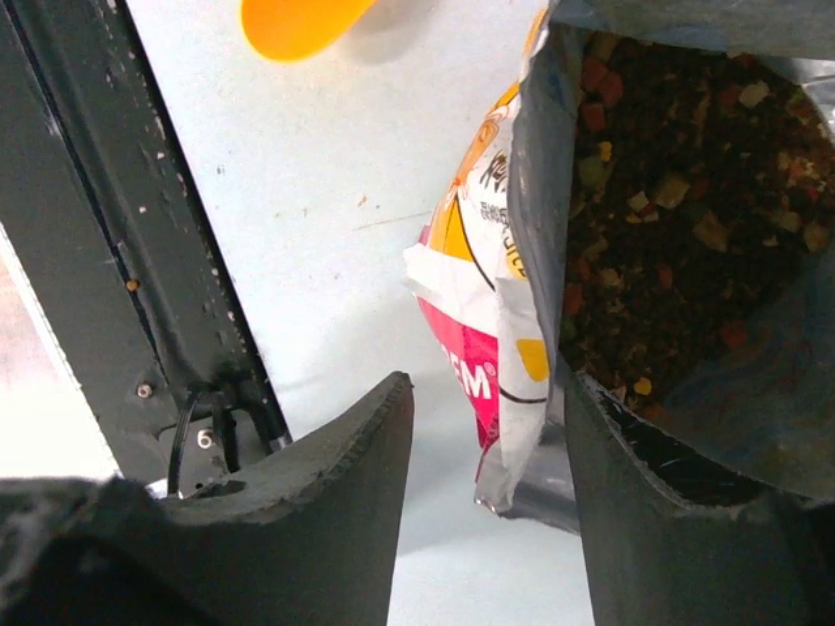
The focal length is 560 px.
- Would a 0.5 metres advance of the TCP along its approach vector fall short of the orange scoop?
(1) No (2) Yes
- 1
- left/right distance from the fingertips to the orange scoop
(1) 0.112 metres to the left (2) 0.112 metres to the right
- 1
